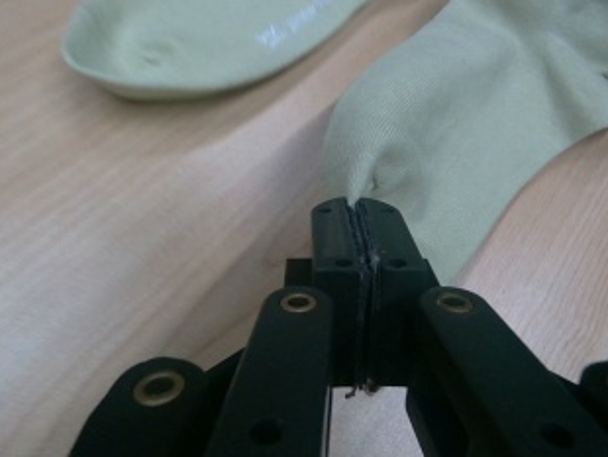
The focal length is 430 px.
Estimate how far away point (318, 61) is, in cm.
18.1
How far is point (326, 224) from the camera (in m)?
0.10
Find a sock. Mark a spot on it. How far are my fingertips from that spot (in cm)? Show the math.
Where the fingertips would meet: pixel (348, 250), depth ≈ 11.4 cm
Sock: pixel (530, 69), depth ≈ 18.7 cm
Forward = object depth − fingertip depth = 18.7 − 11.4 = 7.3 cm
Right of the fingertips ≈ 8.7 cm
Down from the fingertips ≈ -7.5 cm
Distance = √(forward² + right² + down²) = √(7.3² + 8.7² + (-7.5)²) = 13.6 cm
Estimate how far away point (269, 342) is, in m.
0.07
